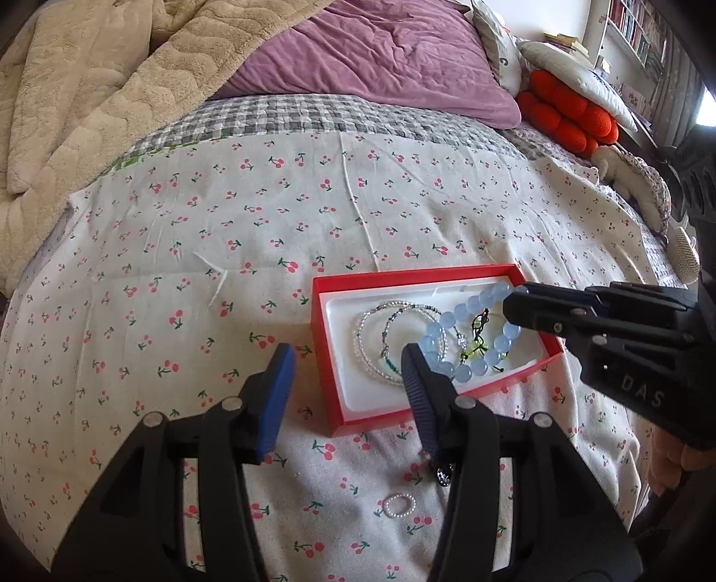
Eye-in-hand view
> How far is point 230,324 from me, looking through this camera? Report lengths in inches. Roughly is fine.
7
> Does point 431,80 lie beyond 30 in of the camera? Reply YES or NO.
NO
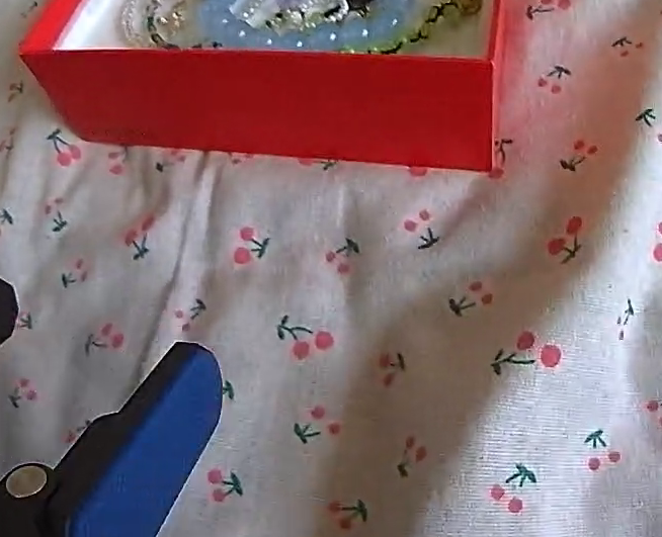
> How far is point 181,14 from me, looking through this camera? Report lengths in inches. Roughly is fine.
9
> Does point 309,448 lie beyond 20 in of the camera? Reply YES or NO.
NO
